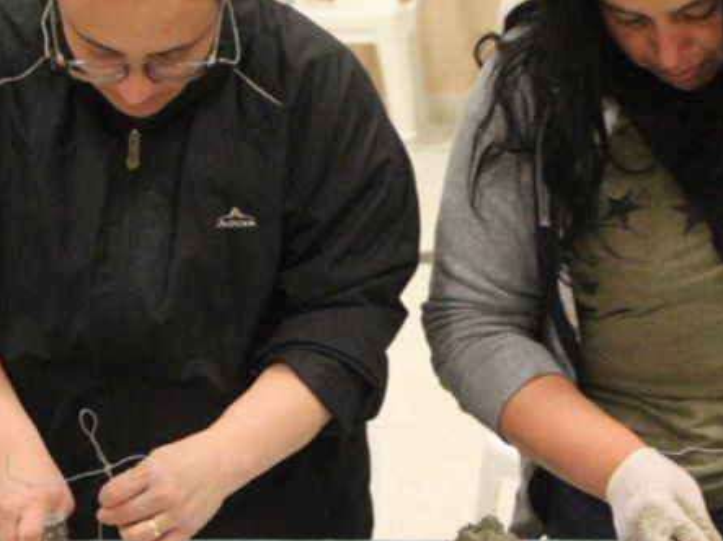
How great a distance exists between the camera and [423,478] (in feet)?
9.77

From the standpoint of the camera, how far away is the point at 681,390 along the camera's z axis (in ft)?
5.05

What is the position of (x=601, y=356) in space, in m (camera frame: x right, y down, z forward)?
(0.26, 0.09, 1.57)

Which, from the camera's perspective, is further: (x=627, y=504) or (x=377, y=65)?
(x=377, y=65)

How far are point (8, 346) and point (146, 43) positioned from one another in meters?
0.37

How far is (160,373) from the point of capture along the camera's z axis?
149 cm

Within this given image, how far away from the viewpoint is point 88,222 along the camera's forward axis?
144cm

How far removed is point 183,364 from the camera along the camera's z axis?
1.48 meters

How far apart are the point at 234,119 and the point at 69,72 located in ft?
0.52

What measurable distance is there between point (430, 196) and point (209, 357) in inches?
133

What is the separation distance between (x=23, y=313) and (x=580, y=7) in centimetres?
62

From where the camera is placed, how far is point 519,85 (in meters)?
1.52

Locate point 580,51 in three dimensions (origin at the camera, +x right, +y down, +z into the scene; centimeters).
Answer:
(21, -22, 145)

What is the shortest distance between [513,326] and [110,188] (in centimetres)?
44

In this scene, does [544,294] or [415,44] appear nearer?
[544,294]

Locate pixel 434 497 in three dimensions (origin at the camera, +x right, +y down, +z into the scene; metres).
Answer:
(0.14, 0.44, 2.89)

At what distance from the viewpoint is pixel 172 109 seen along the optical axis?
1.43 meters

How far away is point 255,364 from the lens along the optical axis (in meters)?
1.51

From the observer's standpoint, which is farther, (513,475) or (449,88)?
(449,88)

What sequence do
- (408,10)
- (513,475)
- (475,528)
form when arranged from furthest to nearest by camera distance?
1. (408,10)
2. (513,475)
3. (475,528)

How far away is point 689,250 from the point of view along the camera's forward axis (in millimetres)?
1497

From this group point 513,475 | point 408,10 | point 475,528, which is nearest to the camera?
point 475,528

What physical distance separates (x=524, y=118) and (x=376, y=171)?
0.56 ft
